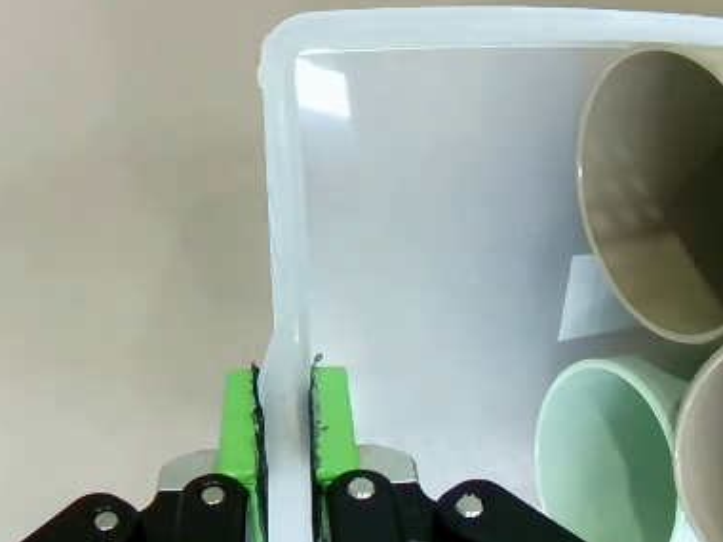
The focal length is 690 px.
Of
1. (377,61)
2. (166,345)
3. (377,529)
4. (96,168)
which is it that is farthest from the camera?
(166,345)

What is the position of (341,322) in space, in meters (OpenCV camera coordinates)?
(-0.006, 0.016, 0.219)

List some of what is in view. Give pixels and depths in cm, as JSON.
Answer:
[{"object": "basket", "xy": [288, 335], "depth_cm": 15.5}]

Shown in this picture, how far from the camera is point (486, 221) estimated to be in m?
0.221

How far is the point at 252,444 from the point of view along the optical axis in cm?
13.3

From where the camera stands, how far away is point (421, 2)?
0.811ft

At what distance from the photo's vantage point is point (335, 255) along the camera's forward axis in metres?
0.210

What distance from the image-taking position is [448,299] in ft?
0.746

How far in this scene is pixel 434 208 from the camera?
214mm

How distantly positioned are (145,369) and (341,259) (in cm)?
15.5

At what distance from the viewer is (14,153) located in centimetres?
27.3

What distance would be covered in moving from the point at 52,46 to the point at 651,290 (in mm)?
244

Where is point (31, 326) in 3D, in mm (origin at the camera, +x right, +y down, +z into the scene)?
(-161, 29, 311)

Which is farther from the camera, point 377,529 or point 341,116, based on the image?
point 341,116

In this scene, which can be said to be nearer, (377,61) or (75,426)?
(377,61)

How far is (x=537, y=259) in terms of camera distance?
0.230 metres

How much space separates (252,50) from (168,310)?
0.409ft

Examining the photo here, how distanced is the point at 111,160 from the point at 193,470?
0.618 feet
